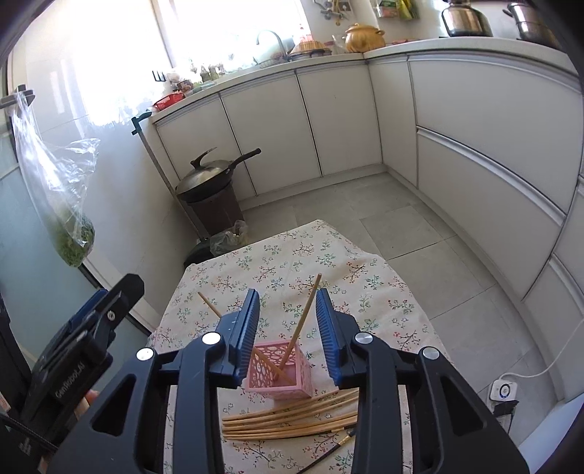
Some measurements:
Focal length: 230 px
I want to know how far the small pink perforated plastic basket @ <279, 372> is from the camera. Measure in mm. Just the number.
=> 294
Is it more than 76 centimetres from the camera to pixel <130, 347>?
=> No
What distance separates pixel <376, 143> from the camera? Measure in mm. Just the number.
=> 1179
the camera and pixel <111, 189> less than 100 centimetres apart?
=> Yes
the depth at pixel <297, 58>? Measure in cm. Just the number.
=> 100.8
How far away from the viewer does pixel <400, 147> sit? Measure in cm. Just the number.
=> 97.0
